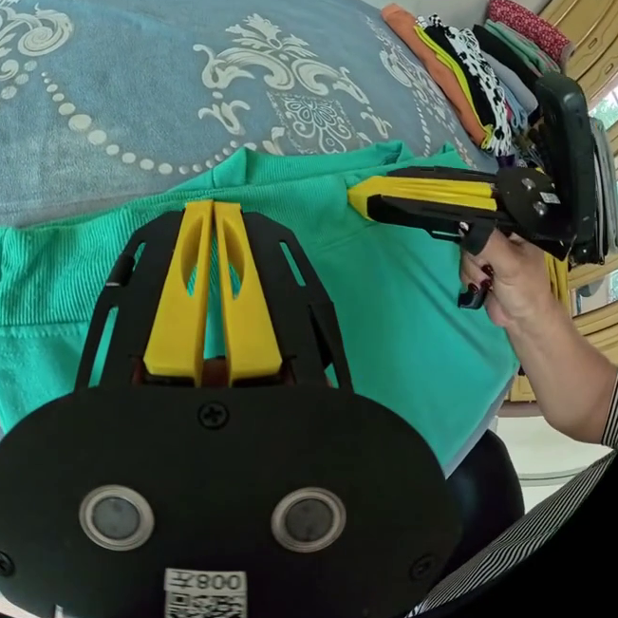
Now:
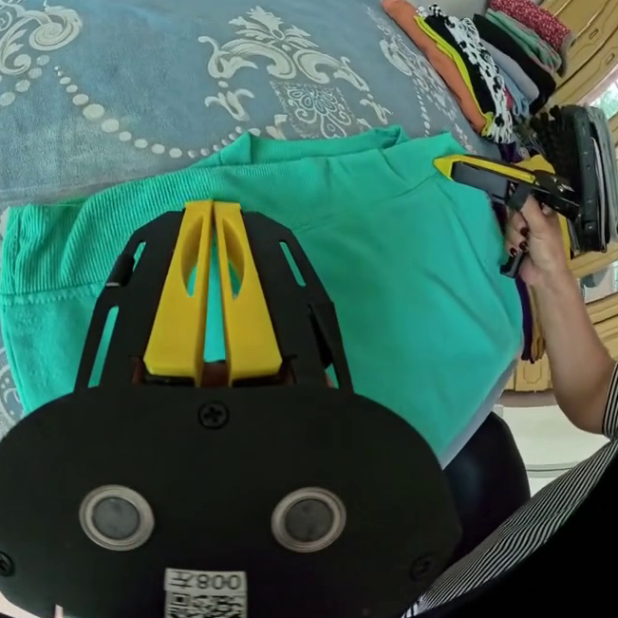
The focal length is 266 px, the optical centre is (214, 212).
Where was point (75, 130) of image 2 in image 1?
[60, 142]
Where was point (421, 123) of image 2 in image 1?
[421, 137]
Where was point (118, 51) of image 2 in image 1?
[108, 58]
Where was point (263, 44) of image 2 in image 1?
[260, 53]
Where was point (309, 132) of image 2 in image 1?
[307, 147]
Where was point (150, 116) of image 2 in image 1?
[139, 128]
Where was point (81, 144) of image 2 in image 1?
[65, 157]
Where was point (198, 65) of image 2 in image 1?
[192, 75]
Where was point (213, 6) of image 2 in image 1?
[209, 12]
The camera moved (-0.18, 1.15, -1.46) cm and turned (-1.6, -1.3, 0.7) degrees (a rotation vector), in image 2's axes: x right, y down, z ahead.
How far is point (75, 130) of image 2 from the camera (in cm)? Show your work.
In image 1: (60, 142)
Lens distortion: too large to triangulate
Estimated depth ~ 22.8 cm
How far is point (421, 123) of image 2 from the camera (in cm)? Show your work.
In image 1: (421, 137)
Lens distortion: too large to triangulate
Estimated depth ~ 37.4 cm
